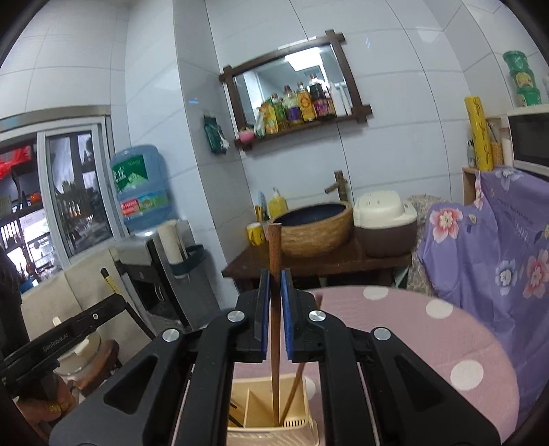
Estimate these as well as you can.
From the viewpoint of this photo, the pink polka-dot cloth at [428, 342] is 28.2 centimetres away.
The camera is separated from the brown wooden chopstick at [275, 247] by 12.1 centimetres.
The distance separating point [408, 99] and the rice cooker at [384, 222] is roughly 76.0 centimetres.
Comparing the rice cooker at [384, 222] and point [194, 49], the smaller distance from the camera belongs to the rice cooker at [384, 222].
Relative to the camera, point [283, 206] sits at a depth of 118.5 centimetres.
